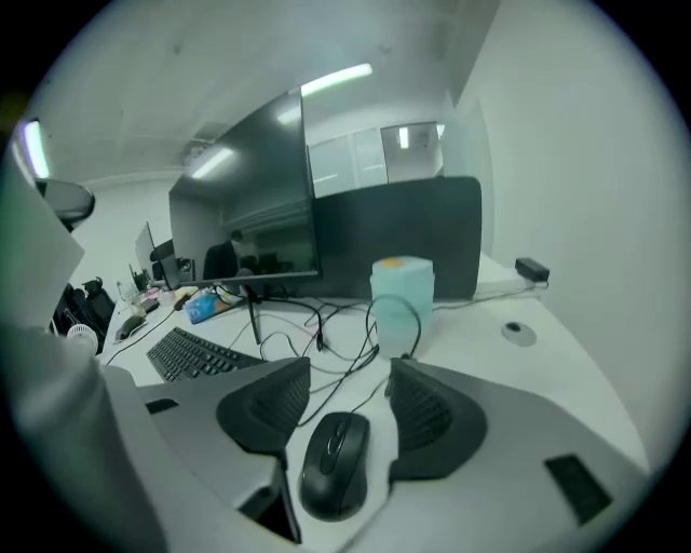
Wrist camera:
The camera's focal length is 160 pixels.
[request] Distance from the pale green container @ 402,291 to point 381,309? Measure in millimetres. Roughly is fine. Return JSON.
[reply] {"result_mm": 36}
